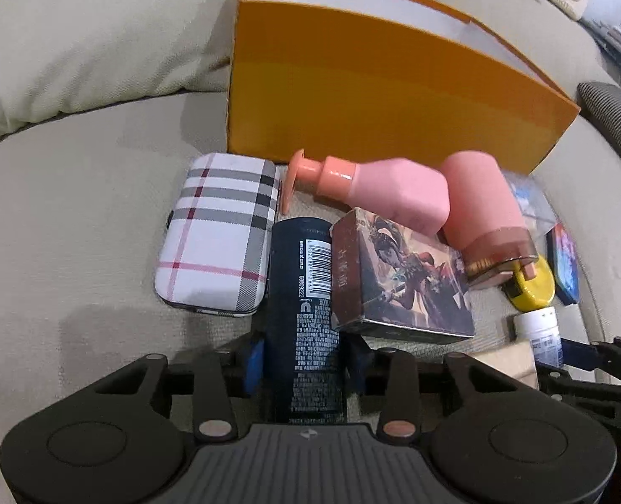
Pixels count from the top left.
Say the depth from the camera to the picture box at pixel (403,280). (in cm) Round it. 14 cm
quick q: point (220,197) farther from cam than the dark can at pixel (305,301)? yes
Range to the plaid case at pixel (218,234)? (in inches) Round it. 7 in
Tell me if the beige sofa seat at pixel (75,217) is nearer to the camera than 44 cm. yes
